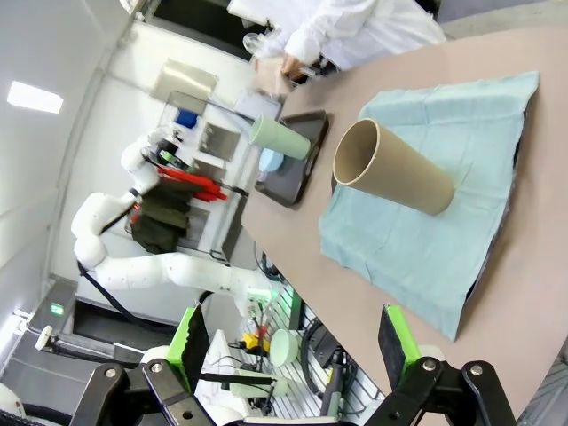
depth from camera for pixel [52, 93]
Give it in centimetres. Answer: 219.0 centimetres
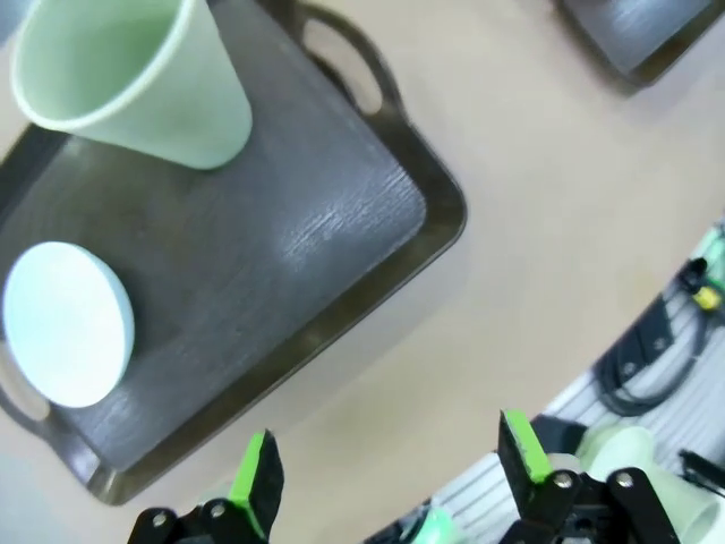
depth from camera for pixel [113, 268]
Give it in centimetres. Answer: 25.5 centimetres
